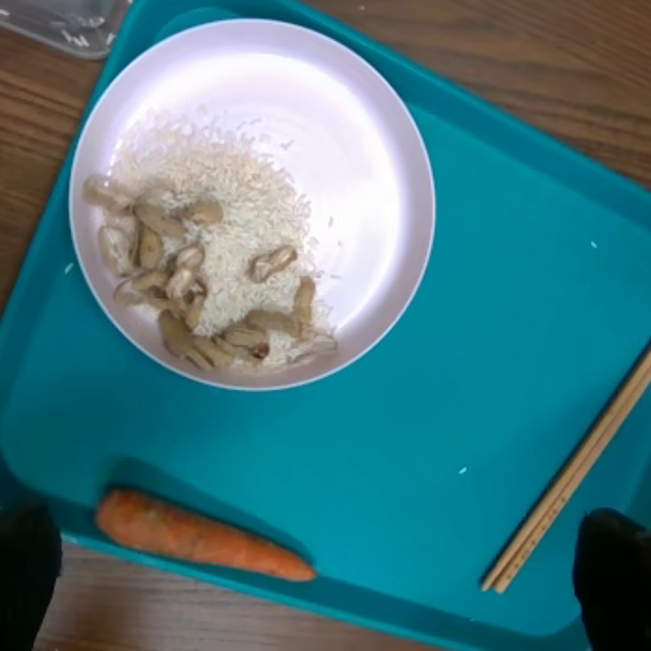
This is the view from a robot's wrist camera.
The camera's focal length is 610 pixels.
Suppose a robot must pull the carrot, not push it, so it lines up with the image centre. Which side of the carrot should the gripper hold, left or right?

right

A hand reaching in from which edge of the photo is less likely to knock the carrot, right or left?

right

